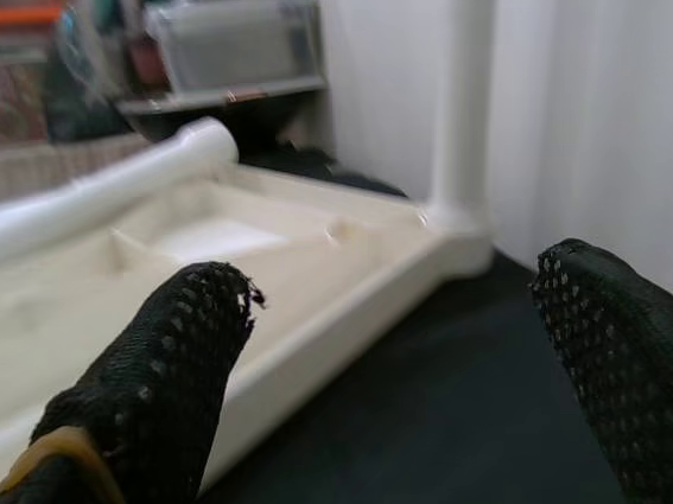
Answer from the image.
<question>Of the two, the spot at (18, 313) and the spot at (609, 299), which is closest to the camera?</question>
<answer>the spot at (609, 299)</answer>
<question>So is the spot at (152, 198) further from the camera than 0.2 metres, would you say?</question>
<answer>yep</answer>
<question>Please report the distance between the lens and the spot at (294, 134). Answer in m. Roughly is fine.</question>
<answer>0.87 metres</answer>
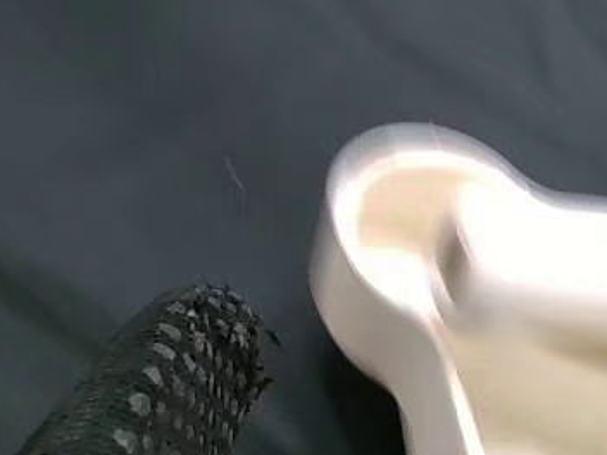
<question>Of the two, the spot at (195, 392) and the spot at (345, 35), which is closest to the camera?</question>
<answer>the spot at (195, 392)</answer>
<question>So is the spot at (252, 392) further from the camera than 0.2 metres, would you say?</question>
<answer>nope</answer>
<question>Please report the distance between the lens and the spot at (2, 264). Answer in m. Roughly is fine.</question>
<answer>0.16 metres</answer>
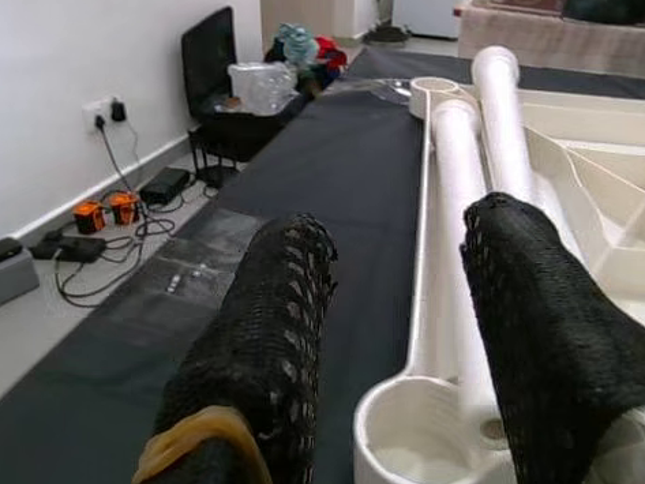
<question>Of the two, the spot at (518, 288) and the spot at (363, 270), which is closest to the camera?</question>
<answer>the spot at (518, 288)</answer>
<question>So is the spot at (68, 364) further from the camera than 0.59 metres, would you say?</question>
<answer>nope</answer>
<question>Please report the distance between the lens and the spot at (456, 386). Answer in m. Roughly is fine.</question>
<answer>0.22 metres</answer>
